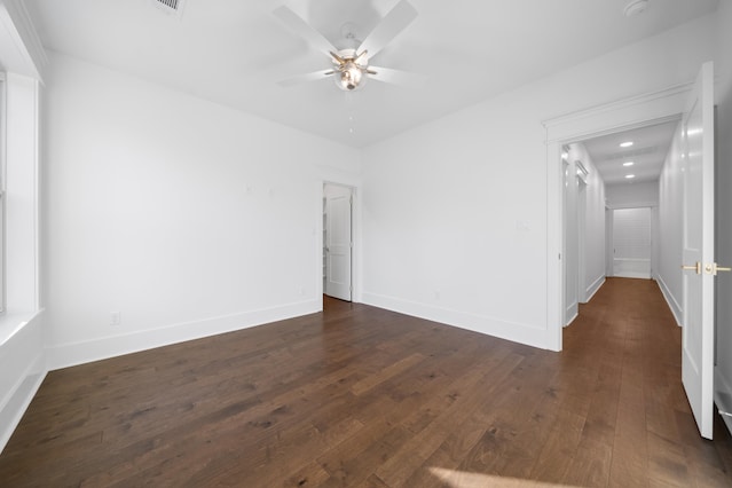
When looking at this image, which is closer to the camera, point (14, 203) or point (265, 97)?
point (14, 203)

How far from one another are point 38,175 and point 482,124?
4296 mm

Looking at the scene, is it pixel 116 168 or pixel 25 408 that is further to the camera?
pixel 116 168

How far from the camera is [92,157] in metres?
2.59

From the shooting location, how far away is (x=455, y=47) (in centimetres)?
234

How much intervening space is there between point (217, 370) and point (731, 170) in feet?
13.3

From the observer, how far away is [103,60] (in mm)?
2537

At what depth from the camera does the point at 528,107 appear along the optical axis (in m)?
2.93

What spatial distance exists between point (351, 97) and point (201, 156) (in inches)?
74.7

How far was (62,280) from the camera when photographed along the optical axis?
245cm

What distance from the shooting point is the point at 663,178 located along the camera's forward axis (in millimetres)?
5782

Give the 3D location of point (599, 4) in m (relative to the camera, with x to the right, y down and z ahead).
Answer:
(1.64, -1.68, 1.90)

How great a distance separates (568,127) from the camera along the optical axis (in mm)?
2656

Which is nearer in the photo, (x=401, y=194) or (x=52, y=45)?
(x=52, y=45)

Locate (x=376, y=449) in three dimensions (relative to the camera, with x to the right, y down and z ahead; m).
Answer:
(0.06, 1.12, 1.47)

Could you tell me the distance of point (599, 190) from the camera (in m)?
6.53

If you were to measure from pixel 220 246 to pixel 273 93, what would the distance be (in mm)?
1932

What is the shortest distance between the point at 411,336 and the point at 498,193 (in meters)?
1.97

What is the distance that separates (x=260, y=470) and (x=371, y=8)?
2.89 metres

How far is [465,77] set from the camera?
2798 mm

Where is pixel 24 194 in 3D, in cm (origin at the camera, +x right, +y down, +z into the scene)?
(-267, -39, 213)

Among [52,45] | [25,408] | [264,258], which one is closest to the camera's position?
[25,408]

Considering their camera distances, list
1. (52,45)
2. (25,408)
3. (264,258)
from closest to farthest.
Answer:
(25,408), (52,45), (264,258)
